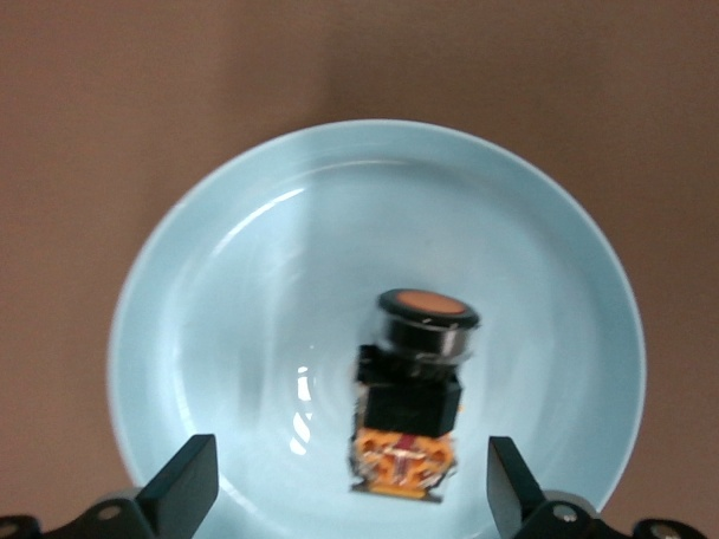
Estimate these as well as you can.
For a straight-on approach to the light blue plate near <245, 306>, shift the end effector 3.9 cm left and 5.5 cm up.
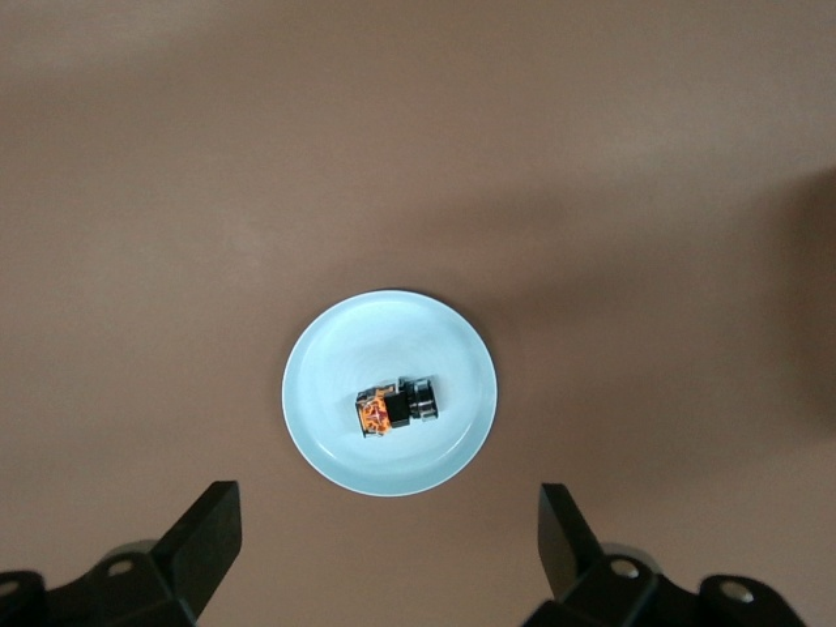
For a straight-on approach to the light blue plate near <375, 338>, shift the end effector 3.0 cm left and 2.1 cm up.
